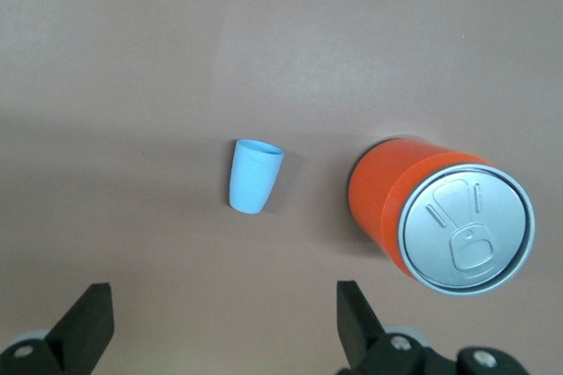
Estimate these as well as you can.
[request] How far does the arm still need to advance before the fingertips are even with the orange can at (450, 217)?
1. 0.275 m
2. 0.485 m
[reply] 1
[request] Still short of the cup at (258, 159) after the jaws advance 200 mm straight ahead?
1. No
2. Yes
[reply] 2
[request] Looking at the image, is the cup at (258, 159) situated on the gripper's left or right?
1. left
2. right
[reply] 2
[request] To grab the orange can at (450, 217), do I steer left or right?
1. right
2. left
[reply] 1
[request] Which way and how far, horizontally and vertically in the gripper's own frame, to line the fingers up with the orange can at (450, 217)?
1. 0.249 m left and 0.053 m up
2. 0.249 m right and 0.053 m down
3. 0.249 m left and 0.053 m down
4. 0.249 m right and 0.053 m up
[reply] 2
